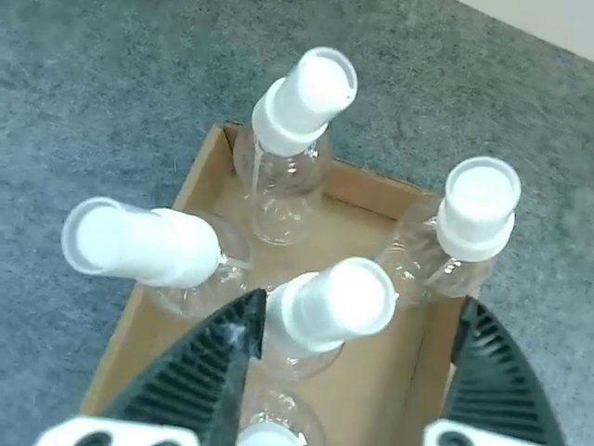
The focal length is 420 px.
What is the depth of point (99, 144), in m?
0.250
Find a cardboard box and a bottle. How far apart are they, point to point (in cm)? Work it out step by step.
Cardboard box: pixel (378, 395), depth ≈ 22.3 cm
Bottle: pixel (281, 164), depth ≈ 15.8 cm
Gap in the image plane ≈ 12.3 cm
Depth gap = 22.3 - 15.8 = 6.5 cm
Total distance = √(gap in the image plane² + depth gap²) = √(12.3² + 6.5²) = 13.9 cm
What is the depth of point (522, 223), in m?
0.261
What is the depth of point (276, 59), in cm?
27.9
